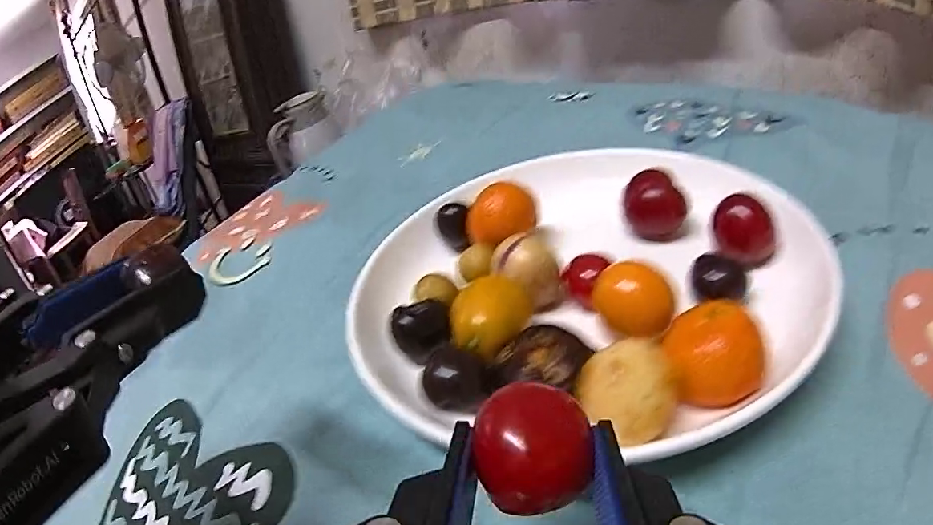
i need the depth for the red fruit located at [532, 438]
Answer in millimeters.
Close to 107 mm.

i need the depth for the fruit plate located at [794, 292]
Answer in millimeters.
Close to 228 mm.

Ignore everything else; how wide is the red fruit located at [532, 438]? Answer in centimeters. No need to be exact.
Somewhere near 3 cm.

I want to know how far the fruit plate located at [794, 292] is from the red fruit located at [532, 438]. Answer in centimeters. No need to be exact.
About 18 cm.

